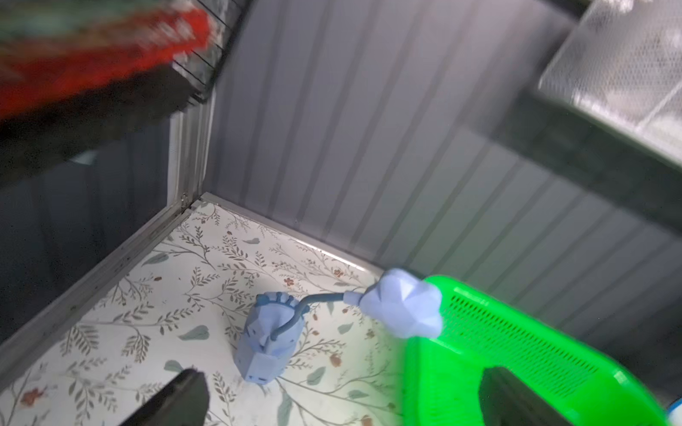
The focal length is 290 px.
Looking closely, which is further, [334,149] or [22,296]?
[334,149]

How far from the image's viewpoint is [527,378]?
44.4cm

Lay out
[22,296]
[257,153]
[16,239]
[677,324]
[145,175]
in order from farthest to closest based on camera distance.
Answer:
[677,324], [257,153], [145,175], [22,296], [16,239]

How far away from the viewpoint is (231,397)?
11.56 inches

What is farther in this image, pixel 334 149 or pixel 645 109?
pixel 334 149

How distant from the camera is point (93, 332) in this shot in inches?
11.57

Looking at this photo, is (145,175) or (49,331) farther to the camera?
(145,175)

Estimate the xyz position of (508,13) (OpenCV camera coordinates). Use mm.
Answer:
(200, -224, 349)

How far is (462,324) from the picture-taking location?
426mm

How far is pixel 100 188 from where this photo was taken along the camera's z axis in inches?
13.19

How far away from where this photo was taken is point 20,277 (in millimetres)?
274

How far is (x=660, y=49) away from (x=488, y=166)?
20.1cm

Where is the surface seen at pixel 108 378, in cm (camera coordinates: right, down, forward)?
(-22.0, 14.7, 27.0)

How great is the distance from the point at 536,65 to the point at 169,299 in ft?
1.748

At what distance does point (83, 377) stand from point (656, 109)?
0.619 m

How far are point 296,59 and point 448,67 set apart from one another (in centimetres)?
20.6

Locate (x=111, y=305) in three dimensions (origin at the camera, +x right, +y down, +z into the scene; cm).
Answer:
(-25.4, 9.7, 31.8)

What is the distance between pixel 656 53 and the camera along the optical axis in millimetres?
282

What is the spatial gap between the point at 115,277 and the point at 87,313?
4.8cm

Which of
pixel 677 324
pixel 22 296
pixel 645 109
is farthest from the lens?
pixel 677 324

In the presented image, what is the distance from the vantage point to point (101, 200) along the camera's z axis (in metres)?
0.345

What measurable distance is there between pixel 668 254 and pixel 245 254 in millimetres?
684

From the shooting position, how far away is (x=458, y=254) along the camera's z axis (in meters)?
0.535
